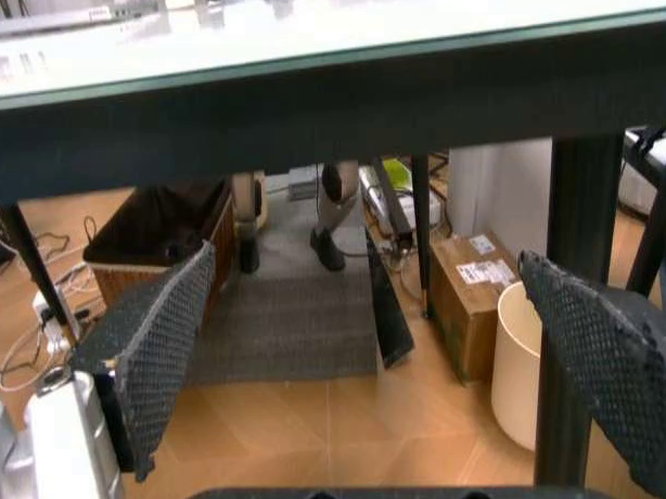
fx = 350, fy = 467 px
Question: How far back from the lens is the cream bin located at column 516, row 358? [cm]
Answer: 78.6 centimeters.

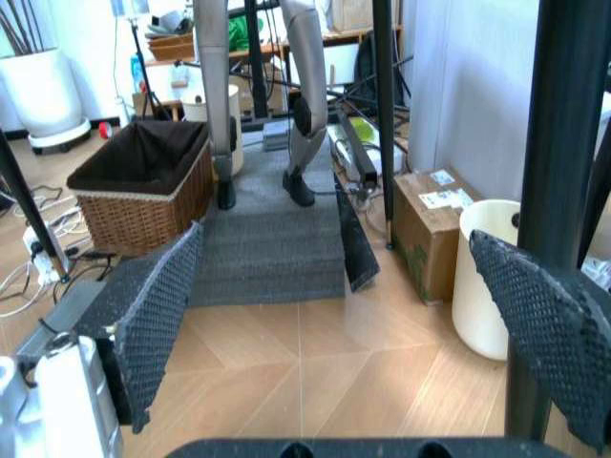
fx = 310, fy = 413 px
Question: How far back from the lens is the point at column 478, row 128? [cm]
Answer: 94.7 centimeters.

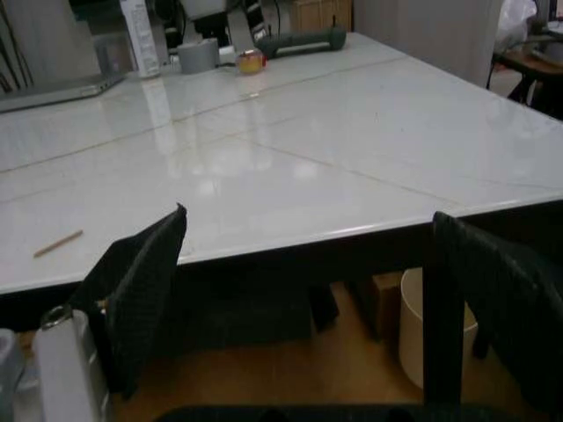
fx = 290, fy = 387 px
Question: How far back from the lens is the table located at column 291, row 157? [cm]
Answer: 30.3 centimeters.

